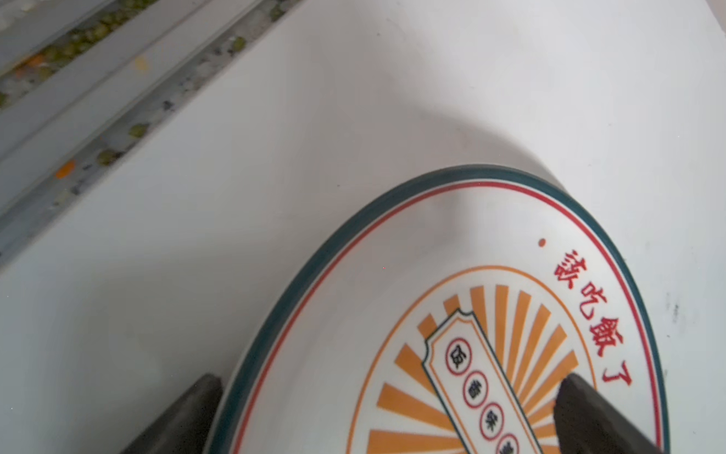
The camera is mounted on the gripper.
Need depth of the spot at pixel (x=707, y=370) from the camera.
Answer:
20.9 cm
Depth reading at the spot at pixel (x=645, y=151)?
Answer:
19.6 cm
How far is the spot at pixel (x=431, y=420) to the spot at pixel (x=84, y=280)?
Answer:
10.3 cm
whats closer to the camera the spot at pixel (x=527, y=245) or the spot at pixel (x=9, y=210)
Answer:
the spot at pixel (x=9, y=210)
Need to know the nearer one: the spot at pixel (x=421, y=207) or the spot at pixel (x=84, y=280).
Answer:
the spot at pixel (x=84, y=280)
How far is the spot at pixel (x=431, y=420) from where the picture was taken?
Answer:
12.4 cm
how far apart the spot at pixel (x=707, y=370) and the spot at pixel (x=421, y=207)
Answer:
21.5 cm
